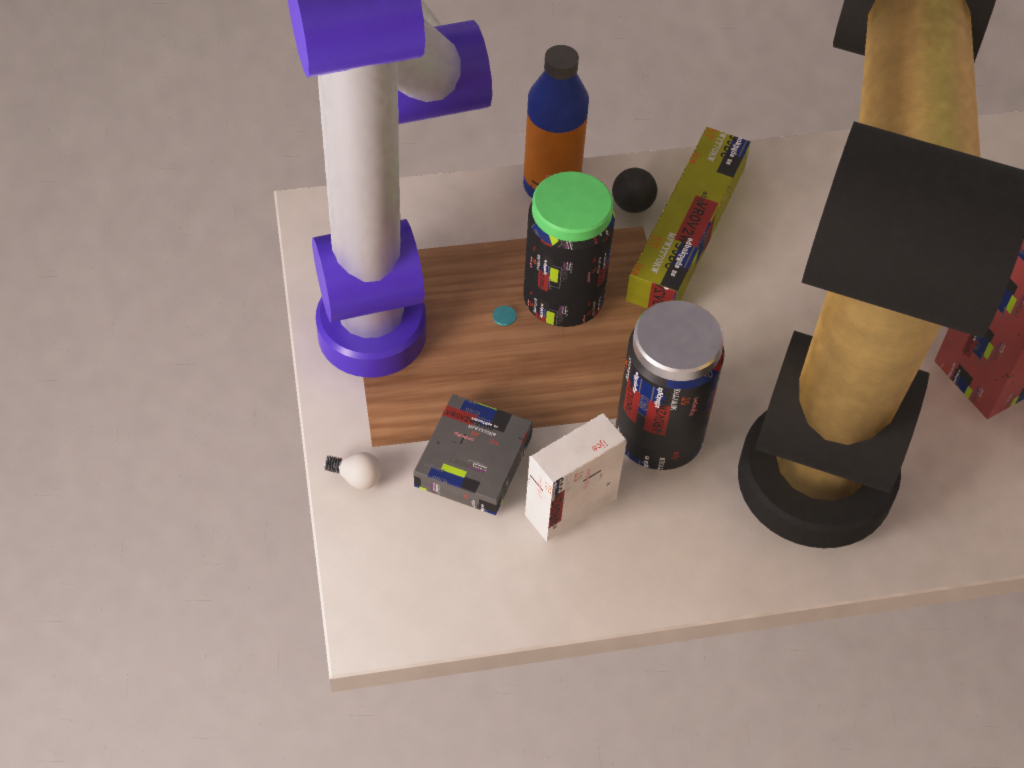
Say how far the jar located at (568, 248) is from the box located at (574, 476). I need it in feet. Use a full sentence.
The real-world distance between the jar located at (568, 248) and the box located at (574, 476) is approximately 0.7 ft.
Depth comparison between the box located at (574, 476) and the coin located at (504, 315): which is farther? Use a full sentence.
Comparing how far the box located at (574, 476) and the coin located at (504, 315) are from the camera, the farther is the coin.
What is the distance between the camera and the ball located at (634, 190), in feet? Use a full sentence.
From where the picture was taken, the ball located at (634, 190) is about 4.8 ft away.
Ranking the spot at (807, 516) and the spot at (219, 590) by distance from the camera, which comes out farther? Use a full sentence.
Of the spot at (807, 516) and the spot at (219, 590), the one farther from the camera is the spot at (219, 590).
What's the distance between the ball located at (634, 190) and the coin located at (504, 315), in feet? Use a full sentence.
A string stretched from the ball located at (634, 190) to the coin located at (504, 315) would measure 0.6 ft.
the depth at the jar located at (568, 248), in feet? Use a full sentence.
The distance between the lens and the jar located at (568, 248) is 4.3 ft.
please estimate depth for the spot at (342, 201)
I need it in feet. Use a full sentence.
The distance between the camera and the spot at (342, 201) comes out to 3.9 ft.
